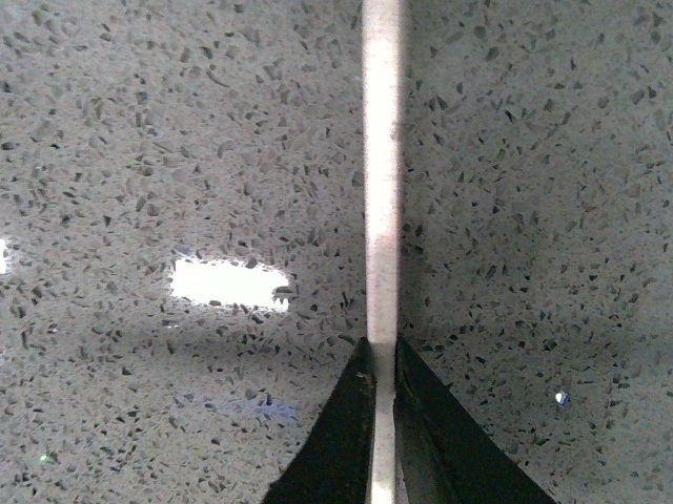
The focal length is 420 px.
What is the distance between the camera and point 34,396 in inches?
4.43

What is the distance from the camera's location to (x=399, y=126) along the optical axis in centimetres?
9.0

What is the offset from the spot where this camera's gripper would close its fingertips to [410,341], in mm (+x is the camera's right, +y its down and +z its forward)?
(10, -2, 2)

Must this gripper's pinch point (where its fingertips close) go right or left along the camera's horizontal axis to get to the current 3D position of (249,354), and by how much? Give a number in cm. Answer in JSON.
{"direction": "left", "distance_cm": 3.0}

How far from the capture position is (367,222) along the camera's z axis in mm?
93

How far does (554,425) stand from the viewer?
106 mm

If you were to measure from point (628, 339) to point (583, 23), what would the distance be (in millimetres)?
72

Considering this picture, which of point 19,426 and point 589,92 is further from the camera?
point 19,426

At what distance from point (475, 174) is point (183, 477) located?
11.0cm

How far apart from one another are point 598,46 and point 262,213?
3.17 inches

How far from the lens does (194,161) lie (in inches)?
3.78

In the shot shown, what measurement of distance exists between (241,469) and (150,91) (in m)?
0.099

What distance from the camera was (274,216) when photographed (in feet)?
0.320

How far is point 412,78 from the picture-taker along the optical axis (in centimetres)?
8.9

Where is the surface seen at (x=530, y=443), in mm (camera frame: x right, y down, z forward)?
(50, 48, 108)

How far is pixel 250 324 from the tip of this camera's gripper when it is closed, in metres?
0.030

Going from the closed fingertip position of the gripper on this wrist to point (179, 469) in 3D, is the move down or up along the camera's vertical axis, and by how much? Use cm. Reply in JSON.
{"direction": "down", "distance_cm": 3.6}

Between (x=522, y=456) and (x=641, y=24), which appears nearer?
(x=641, y=24)

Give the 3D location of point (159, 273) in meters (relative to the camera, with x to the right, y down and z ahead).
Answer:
(-0.044, 0.004, 0.102)

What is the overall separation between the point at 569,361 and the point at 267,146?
0.089m

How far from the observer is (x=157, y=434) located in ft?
0.369

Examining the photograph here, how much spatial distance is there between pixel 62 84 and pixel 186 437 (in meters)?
0.092

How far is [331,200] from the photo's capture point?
0.315 ft

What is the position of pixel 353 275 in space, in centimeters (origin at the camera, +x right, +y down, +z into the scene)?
(0.4, 0.4, 10.0)
